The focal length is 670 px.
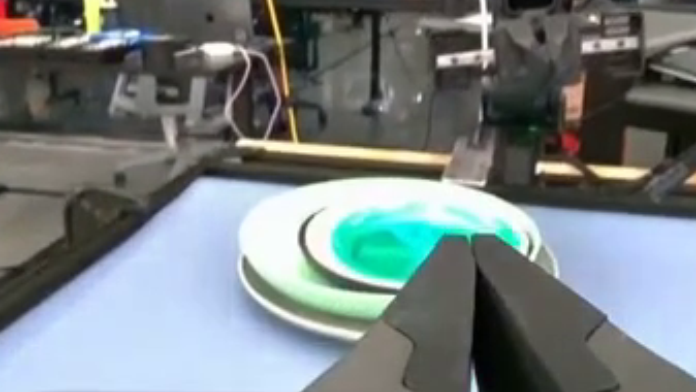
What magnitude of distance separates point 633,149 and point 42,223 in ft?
8.315

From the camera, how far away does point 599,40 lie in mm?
559

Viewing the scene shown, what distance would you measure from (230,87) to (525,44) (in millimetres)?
2029

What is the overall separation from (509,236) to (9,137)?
158.69 inches

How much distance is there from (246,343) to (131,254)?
0.189 meters

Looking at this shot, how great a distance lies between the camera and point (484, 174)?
0.773m

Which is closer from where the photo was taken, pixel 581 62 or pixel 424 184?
pixel 581 62

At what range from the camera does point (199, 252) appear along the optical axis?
0.630 meters

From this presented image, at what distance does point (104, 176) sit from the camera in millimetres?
3416

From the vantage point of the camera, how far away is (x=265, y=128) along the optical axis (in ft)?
8.913

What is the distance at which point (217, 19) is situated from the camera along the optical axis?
2.438m

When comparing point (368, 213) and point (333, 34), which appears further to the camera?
point (333, 34)

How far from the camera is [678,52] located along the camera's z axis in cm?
111.7

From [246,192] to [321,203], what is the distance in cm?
14.7

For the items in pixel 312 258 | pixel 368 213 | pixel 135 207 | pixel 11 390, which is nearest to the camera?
pixel 11 390

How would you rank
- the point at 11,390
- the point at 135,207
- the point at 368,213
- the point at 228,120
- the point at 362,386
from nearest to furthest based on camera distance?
1. the point at 362,386
2. the point at 11,390
3. the point at 368,213
4. the point at 135,207
5. the point at 228,120

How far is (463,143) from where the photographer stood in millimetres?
893

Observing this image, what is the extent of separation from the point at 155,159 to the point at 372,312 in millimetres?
3339

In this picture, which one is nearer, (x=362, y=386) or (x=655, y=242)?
(x=362, y=386)

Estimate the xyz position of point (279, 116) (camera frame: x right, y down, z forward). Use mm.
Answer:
(-277, -332, 2792)

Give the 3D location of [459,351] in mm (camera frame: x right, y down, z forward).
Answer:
(11, 16, 68)

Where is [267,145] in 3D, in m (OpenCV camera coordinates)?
(-0.109, -0.071, 0.936)

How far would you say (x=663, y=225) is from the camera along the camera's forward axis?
679mm
